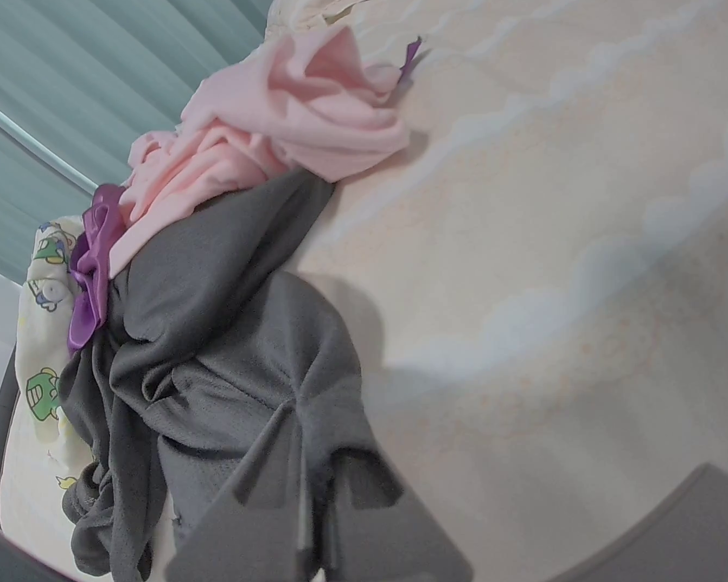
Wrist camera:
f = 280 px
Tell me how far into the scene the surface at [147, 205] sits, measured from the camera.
12.0 centimetres

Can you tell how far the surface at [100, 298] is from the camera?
12.4 centimetres

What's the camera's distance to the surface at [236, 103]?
8.8 centimetres

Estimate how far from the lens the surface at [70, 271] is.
12.8 centimetres

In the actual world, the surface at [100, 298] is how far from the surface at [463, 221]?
19.7 centimetres

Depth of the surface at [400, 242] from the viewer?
10.7 centimetres

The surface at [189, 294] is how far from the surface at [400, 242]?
8.9 centimetres

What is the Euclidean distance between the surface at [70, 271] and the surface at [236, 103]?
17.1 centimetres

